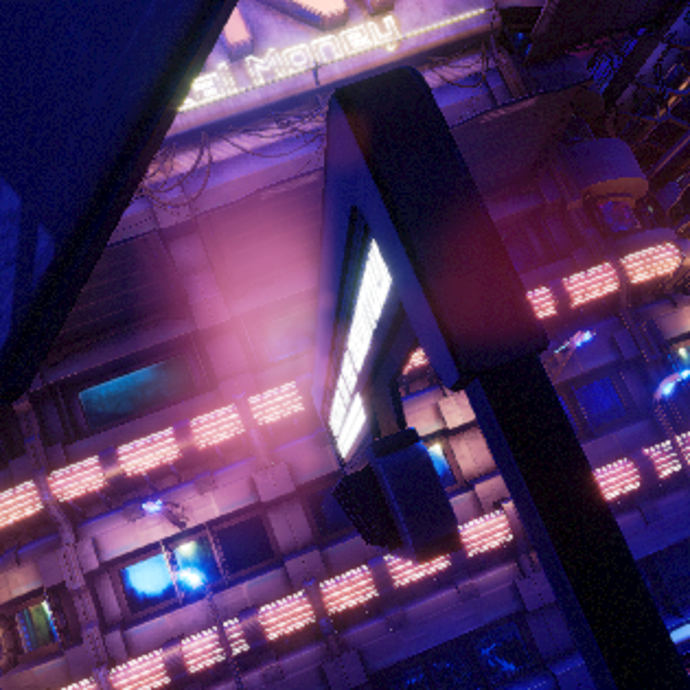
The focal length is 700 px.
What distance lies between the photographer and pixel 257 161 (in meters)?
19.4

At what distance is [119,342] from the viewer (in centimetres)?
1789

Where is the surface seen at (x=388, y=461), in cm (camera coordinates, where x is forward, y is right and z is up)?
(412, 25, -69)

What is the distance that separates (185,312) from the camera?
18.2 metres

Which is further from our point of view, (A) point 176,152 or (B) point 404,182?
(A) point 176,152

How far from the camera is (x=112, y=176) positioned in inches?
142

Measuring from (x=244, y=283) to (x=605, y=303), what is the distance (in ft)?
30.9

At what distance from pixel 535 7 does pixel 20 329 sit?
874 inches

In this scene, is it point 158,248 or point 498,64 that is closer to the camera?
point 158,248

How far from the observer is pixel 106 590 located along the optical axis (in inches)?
658

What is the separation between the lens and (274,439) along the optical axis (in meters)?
17.4

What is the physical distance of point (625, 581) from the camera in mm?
1843

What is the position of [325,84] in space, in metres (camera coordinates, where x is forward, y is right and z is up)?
(19.06, -0.56, 6.96)

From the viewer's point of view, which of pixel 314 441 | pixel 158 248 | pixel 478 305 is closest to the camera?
pixel 478 305

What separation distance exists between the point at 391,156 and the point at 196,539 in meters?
16.7

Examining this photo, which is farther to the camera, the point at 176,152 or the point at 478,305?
the point at 176,152

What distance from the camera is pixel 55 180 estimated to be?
3.10 m

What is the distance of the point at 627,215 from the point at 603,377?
210 inches

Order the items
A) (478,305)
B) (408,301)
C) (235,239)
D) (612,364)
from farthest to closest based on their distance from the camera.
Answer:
(612,364) → (235,239) → (408,301) → (478,305)

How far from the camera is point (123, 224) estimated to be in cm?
1872

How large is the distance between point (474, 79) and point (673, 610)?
49.6ft

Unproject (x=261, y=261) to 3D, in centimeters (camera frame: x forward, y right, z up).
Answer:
(1785, -214, 209)

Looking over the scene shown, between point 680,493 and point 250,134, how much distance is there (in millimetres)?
14434
